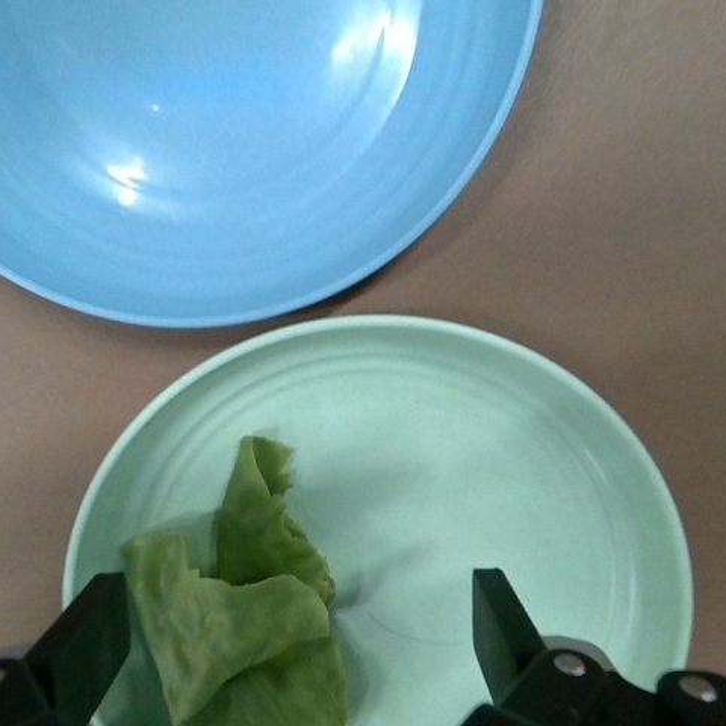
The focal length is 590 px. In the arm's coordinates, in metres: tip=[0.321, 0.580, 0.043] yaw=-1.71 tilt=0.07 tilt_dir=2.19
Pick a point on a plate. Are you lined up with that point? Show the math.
Plate: pixel (452, 454)
Going straight down, the gripper lands at: (311, 531)
Error right in the picture ≈ 0.047 m
Error up in the picture ≈ 0.025 m
Picture right, in the arm's axes = (cos(yaw), sin(yaw)) = (cos(-1.71), sin(-1.71)) = (-0.139, -0.990)
Picture up, in the arm's axes = (-sin(yaw), cos(yaw)) = (0.990, -0.139)
Move = error right * picture right + error up * picture up = 0.047 * (-0.139, -0.990) + 0.025 * (0.990, -0.139) = (0.018, -0.050) m
Target = tip + move = (0.321, 0.580) + (0.018, -0.050) = (0.339, 0.530) m
Distance to move = sqrt(0.018^2 + (-0.050)^2) = 0.053 m
Lined up (within 0.02 m)? 0.053 >= 0.02, so no
